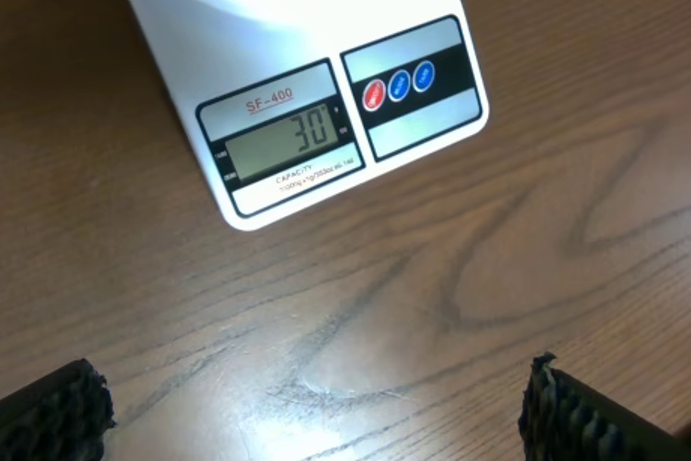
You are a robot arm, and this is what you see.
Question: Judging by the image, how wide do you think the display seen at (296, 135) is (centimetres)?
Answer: 1.9cm.

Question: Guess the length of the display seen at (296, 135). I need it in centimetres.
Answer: 5.1cm.

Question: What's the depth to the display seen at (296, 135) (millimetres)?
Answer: 229mm.

